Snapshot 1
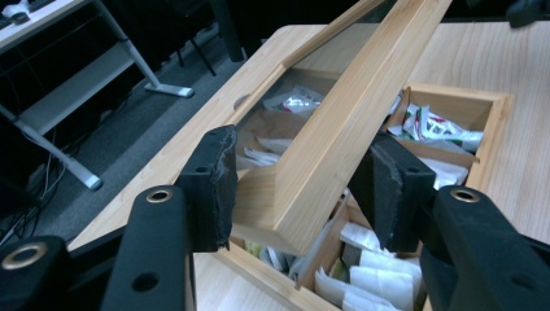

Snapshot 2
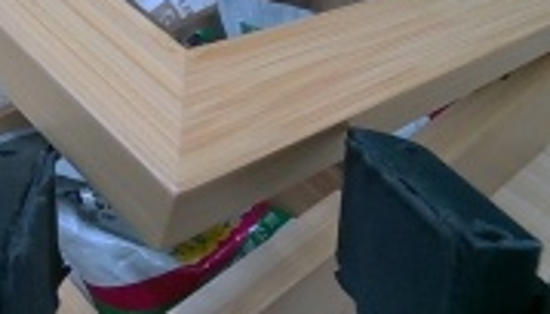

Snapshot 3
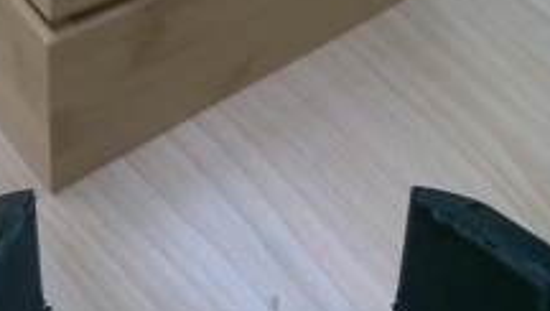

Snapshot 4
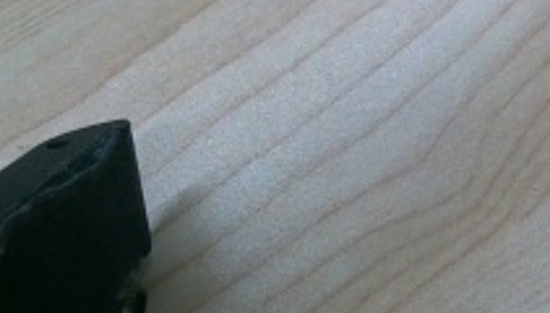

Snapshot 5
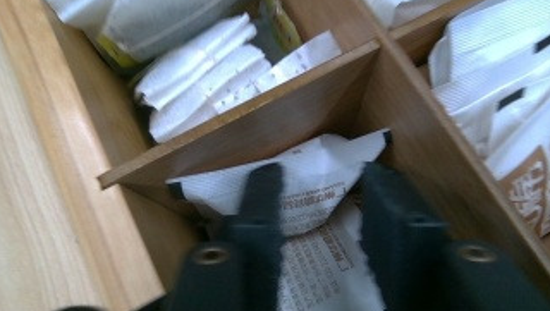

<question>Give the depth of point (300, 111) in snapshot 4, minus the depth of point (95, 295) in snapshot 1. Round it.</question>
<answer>4 centimetres</answer>
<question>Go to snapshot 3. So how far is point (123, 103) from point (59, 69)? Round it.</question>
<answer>4 centimetres</answer>
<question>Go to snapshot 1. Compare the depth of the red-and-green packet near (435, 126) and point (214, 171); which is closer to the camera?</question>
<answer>point (214, 171)</answer>
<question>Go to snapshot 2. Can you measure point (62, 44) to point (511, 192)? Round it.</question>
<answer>22 centimetres</answer>
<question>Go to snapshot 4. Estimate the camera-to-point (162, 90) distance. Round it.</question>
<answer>11 centimetres</answer>
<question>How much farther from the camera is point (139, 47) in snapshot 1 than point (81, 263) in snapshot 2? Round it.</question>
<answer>189 centimetres</answer>
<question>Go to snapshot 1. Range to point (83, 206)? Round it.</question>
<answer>145 centimetres</answer>
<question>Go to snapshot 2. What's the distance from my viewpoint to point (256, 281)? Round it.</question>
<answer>15 centimetres</answer>
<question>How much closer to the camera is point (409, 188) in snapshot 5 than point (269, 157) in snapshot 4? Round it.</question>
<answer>2 centimetres</answer>
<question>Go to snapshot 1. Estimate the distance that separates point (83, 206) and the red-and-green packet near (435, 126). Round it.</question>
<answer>169 centimetres</answer>
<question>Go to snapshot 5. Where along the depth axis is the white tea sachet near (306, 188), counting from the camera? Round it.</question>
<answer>9 centimetres</answer>
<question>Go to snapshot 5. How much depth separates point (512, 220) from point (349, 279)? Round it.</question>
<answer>3 centimetres</answer>
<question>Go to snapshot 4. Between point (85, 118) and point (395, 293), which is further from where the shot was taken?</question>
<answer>point (85, 118)</answer>
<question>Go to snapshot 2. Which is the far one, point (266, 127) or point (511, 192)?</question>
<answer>point (511, 192)</answer>
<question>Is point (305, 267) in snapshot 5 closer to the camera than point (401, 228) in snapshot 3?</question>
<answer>yep</answer>
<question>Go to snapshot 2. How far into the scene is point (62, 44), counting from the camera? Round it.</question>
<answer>11 centimetres</answer>
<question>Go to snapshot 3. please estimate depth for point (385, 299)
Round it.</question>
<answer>20 centimetres</answer>
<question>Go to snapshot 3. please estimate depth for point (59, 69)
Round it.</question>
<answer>13 centimetres</answer>
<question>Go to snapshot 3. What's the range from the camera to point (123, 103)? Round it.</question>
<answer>17 centimetres</answer>
